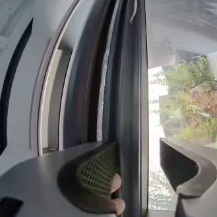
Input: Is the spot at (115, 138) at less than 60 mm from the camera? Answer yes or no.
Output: No
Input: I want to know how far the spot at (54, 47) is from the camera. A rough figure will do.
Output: Approximately 202 mm
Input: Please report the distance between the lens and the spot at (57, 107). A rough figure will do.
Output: Approximately 745 mm
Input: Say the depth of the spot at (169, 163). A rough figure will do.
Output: Approximately 76 mm
